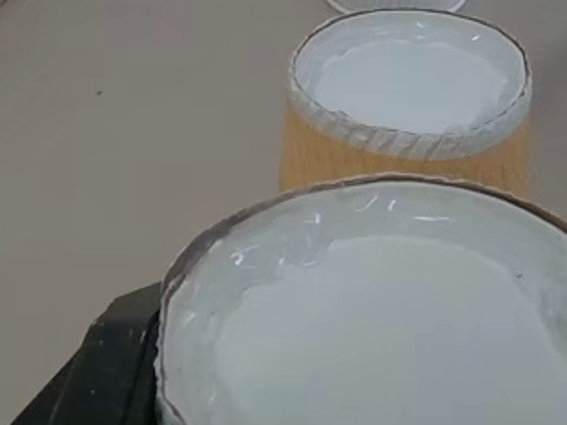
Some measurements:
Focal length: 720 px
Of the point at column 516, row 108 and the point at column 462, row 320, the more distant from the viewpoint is the point at column 516, row 108.
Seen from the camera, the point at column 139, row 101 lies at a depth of 11.3 inches.
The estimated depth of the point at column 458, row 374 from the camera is 2.7 inches.
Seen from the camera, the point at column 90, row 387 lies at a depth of 2.7 inches.
